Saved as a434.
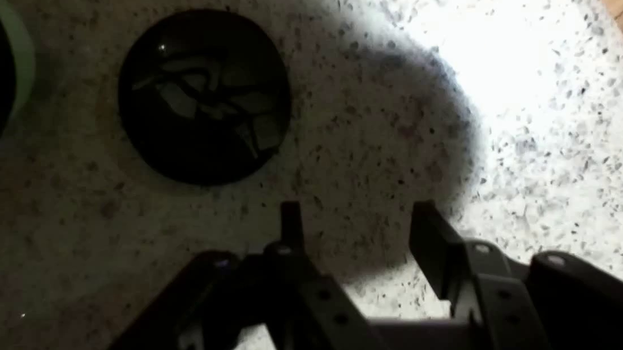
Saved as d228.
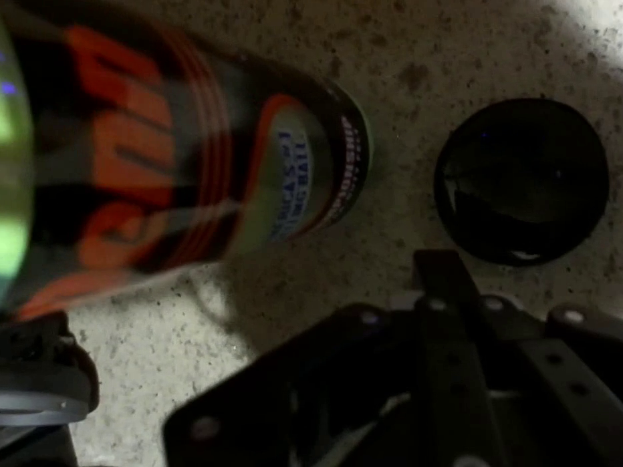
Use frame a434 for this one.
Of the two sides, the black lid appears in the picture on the left.
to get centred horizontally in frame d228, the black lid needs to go left.
